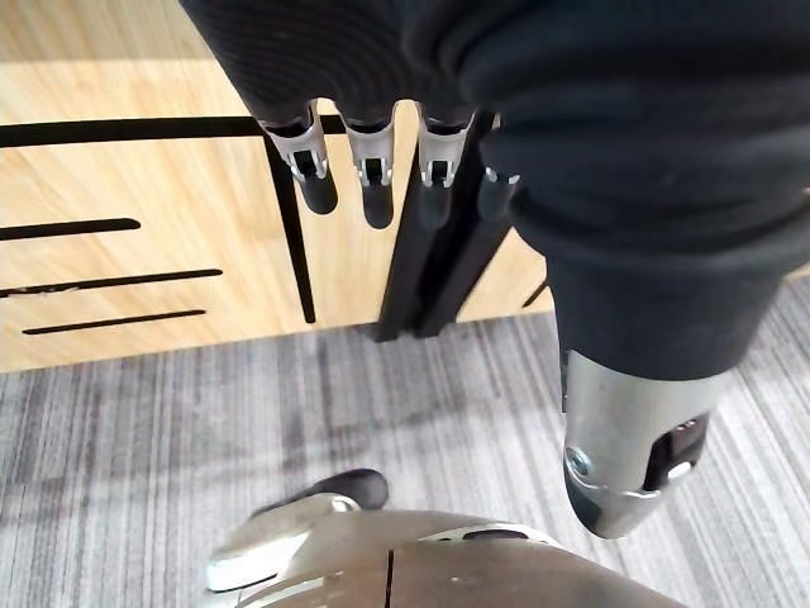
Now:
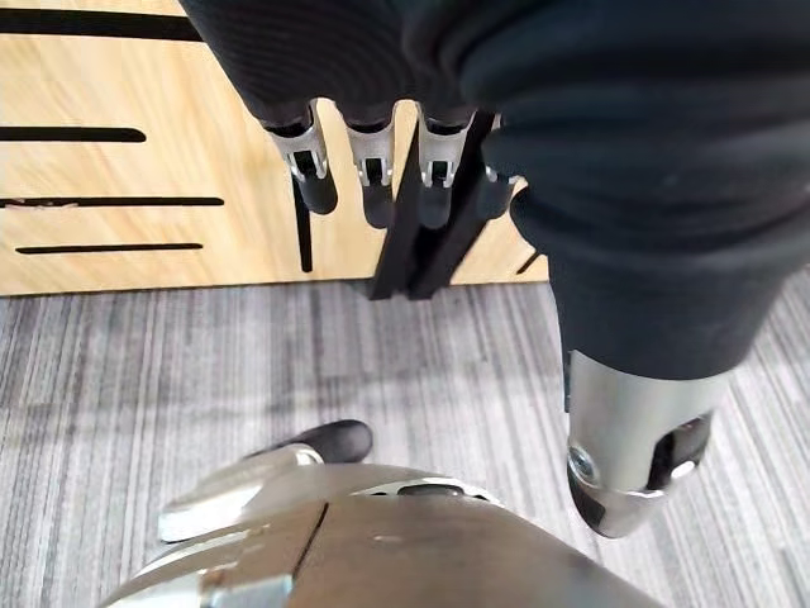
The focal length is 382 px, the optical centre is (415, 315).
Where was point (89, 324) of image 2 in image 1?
[98, 392]
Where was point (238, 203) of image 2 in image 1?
[236, 271]
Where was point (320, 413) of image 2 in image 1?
[333, 465]
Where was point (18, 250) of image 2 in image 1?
[24, 331]
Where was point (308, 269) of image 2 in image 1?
[311, 320]
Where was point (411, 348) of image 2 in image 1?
[422, 390]
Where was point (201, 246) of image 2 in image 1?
[204, 311]
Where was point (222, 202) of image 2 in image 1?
[220, 271]
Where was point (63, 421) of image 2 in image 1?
[78, 493]
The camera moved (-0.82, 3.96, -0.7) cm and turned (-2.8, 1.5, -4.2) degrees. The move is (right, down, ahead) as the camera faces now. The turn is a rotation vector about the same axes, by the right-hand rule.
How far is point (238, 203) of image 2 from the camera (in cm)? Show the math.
Same point in image 1: (236, 271)
Lens distortion: small
With the camera's turn undone = (236, 271) rotated by (2.8, -1.5, 4.2) degrees = (227, 238)
Shift in y = 238 - 203 = 35 px
Pixels from centre = 238 - 315 = -77 px
Depth = (focal length * move down - pixels from centre * move ahead) / shift = (382 * 3.96 - (-77) * (-0.7)) / 35 = (1512.72 - 53.9) / 35 = 1458.82 / 35 = 41.7 cm
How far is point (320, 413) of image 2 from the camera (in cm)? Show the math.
Same point in image 1: (333, 465)
Lens distortion: small
With the camera's turn undone = (333, 465) rotated by (2.8, -1.5, 4.2) degrees = (314, 438)
Shift in y = 438 - 413 = 25 px
Pixels from centre = 438 - 315 = 123 px
Depth = (focal length * move down - pixels from centre * move ahead) / shift = (382 * 3.96 - 123 * (-0.7)) / 25 = (1512.72 - (-86.1)) / 25 = 1598.82 / 25 = 64.0 cm
